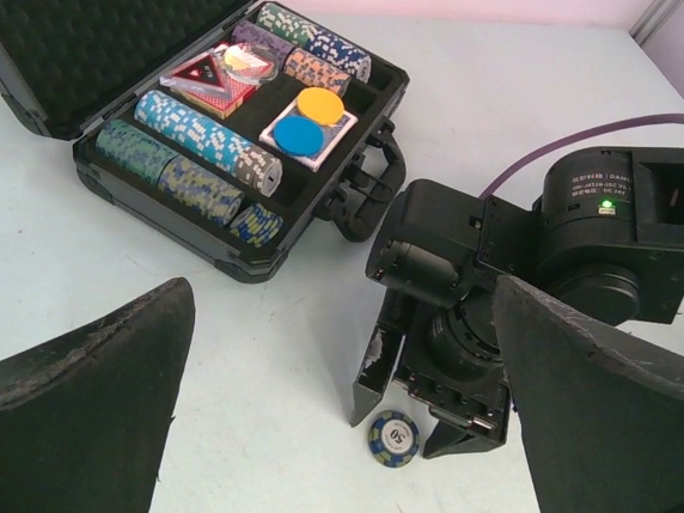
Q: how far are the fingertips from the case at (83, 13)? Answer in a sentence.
The gap is 43 cm.
